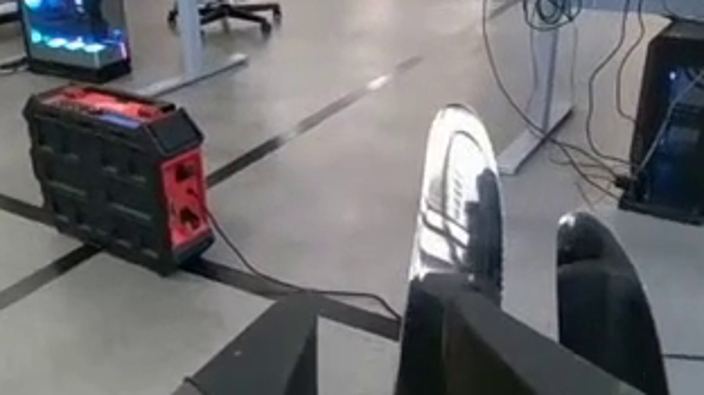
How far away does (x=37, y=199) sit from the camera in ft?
7.16

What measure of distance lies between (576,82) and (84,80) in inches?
83.69

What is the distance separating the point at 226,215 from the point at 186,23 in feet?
4.52

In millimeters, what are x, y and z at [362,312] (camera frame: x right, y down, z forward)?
(21, 260, 1665)

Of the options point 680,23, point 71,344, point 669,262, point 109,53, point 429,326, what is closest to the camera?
point 429,326

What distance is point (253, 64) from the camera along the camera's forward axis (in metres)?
3.40

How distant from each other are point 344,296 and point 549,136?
1.17 metres

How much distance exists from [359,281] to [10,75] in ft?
7.71

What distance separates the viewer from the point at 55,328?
1618mm

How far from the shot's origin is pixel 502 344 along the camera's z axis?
3.39 inches

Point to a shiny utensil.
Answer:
(452, 247)

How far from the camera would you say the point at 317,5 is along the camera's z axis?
174.75 inches

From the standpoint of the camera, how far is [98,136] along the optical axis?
1733 millimetres

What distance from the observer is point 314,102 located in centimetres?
294.2

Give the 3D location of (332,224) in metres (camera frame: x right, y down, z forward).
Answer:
(-0.055, 0.075, 2.037)

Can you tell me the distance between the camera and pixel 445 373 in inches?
4.10

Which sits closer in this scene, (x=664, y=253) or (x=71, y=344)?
(x=71, y=344)

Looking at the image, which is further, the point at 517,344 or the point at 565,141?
the point at 565,141
